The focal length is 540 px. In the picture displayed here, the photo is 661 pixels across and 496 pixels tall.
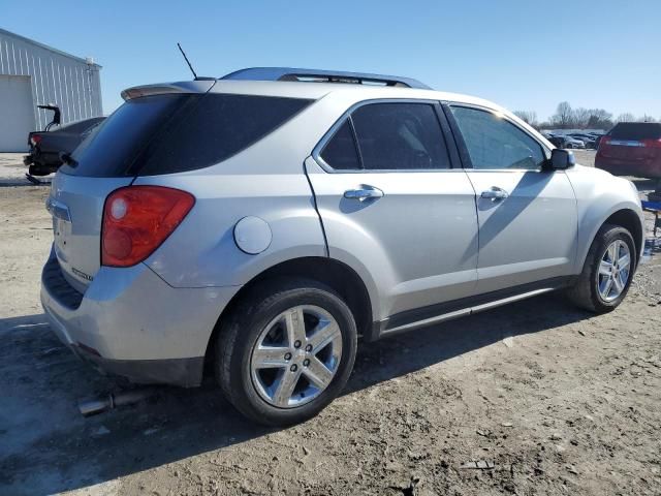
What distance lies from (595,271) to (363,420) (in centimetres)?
259

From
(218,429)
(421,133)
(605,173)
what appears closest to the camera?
(218,429)

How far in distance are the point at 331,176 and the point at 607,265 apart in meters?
2.92

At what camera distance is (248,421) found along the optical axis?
9.55 ft

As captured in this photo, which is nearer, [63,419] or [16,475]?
[16,475]

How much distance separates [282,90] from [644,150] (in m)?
13.5

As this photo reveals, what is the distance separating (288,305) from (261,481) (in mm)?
814

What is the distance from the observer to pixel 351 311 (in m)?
3.13

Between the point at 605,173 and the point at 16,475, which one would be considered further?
the point at 605,173

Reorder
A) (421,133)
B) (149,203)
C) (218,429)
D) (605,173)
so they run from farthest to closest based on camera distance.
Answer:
(605,173)
(421,133)
(218,429)
(149,203)

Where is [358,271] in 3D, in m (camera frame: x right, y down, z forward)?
(0.15, 0.13, 2.91)

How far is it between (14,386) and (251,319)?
173 cm

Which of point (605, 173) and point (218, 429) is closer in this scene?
point (218, 429)

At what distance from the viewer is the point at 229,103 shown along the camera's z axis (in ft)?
8.86

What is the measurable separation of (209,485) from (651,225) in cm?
875

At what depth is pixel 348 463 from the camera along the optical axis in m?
2.56

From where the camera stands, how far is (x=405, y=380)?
340 centimetres

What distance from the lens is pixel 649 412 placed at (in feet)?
9.98

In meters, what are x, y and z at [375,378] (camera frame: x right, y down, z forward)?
(0.29, 0.83, 3.42)

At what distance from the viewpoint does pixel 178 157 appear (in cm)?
252

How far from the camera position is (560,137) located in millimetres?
4965

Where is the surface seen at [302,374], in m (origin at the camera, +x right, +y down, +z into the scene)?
(-0.15, 0.67, 2.83)

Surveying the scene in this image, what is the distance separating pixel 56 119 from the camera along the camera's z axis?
38.4 ft
